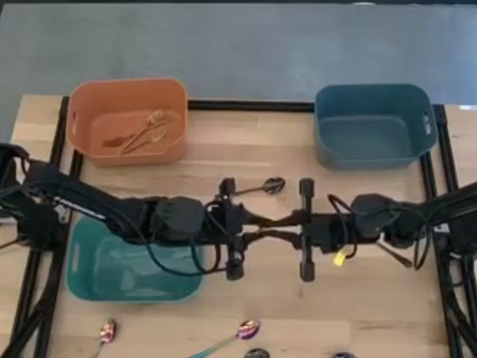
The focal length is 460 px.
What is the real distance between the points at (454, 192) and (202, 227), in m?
0.42
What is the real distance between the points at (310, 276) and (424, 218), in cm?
21.5
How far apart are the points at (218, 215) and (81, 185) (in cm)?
22.7
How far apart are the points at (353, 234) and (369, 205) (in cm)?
8.4
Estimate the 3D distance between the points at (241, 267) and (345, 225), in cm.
19.4
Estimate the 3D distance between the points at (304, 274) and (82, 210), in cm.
38.5
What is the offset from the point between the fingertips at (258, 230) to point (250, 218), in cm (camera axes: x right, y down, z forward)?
-1.5, -2.0, 0.9
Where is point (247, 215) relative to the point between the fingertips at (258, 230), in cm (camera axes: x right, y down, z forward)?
-2.1, -2.6, 0.3
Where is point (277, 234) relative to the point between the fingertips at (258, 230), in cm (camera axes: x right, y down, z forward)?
3.3, 0.6, -1.2
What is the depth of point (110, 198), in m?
0.76
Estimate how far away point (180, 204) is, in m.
0.73
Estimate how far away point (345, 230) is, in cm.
79.9
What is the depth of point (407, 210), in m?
0.80
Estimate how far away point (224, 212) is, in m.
0.76
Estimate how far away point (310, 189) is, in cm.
80.2
